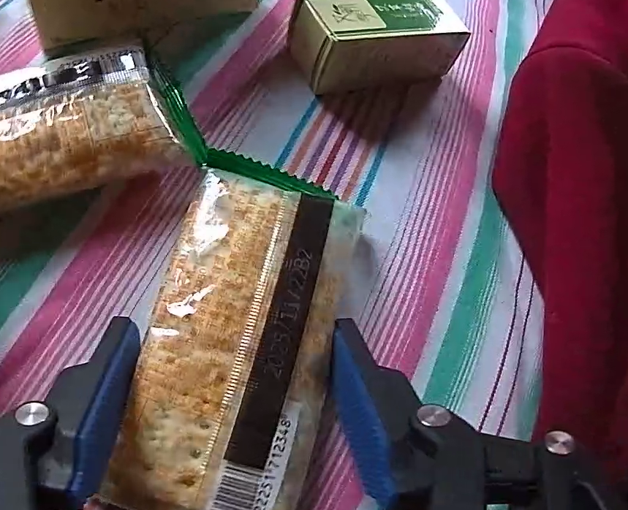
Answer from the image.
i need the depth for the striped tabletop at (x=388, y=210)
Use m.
The depth of the striped tabletop at (x=388, y=210) is 0.16 m.

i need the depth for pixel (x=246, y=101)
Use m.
The depth of pixel (x=246, y=101) is 0.16 m.

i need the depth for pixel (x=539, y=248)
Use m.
The depth of pixel (x=539, y=248) is 0.17 m.

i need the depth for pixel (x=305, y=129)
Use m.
The depth of pixel (x=305, y=129) is 0.17 m.

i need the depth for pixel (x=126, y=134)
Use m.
The depth of pixel (x=126, y=134) is 0.12 m.

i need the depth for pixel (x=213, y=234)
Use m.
The depth of pixel (x=213, y=234) is 0.12 m.

